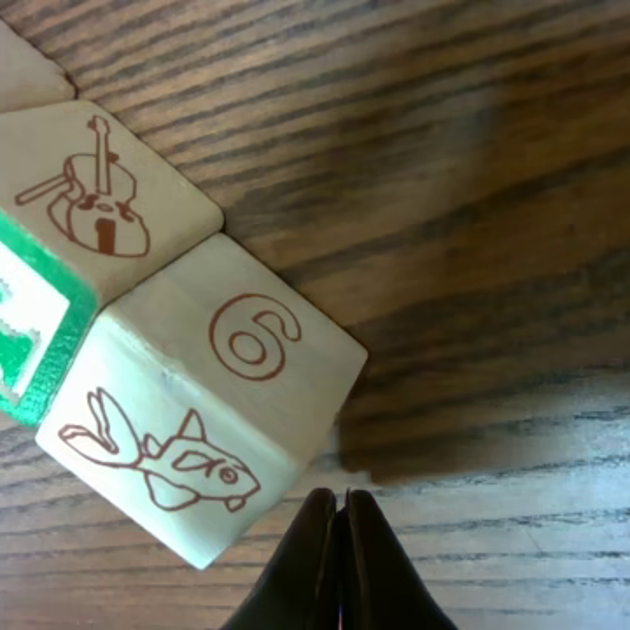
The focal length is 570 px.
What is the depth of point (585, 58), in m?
0.066
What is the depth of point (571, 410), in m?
0.086
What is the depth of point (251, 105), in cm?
8.1
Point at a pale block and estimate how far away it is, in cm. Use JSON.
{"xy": [205, 391], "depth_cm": 6.4}
